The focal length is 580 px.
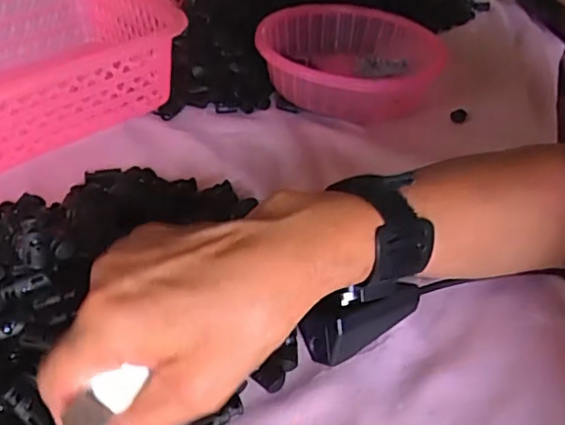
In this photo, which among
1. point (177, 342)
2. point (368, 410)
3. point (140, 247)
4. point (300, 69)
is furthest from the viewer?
point (300, 69)

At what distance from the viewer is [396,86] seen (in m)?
0.48

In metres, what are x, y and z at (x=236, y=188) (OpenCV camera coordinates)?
(-0.035, -0.018, 0.438)

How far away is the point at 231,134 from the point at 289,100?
0.214ft

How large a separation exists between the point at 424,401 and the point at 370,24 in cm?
40.8

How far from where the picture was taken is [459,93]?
1.726 ft

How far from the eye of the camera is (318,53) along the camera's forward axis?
59.1cm

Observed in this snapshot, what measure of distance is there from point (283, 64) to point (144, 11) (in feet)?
0.43

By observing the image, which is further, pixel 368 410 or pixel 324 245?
pixel 368 410

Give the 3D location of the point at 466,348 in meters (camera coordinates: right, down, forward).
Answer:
(0.106, 0.078, 0.331)

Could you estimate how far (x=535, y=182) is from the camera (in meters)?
0.32

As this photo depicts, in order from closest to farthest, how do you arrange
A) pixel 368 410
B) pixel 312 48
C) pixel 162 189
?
pixel 368 410, pixel 162 189, pixel 312 48

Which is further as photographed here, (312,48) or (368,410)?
(312,48)

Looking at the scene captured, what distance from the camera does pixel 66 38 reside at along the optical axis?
1.885 feet

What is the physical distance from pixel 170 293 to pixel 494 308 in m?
0.22

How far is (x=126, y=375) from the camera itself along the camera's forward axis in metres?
0.24

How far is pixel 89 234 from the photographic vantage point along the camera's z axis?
0.33 meters

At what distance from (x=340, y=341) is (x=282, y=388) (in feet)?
0.15

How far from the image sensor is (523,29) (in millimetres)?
659

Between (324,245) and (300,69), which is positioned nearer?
(324,245)

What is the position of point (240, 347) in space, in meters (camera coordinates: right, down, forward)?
(-0.017, 0.055, 0.234)

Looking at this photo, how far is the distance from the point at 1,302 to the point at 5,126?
160 millimetres

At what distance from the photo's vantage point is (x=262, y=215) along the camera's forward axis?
265 millimetres
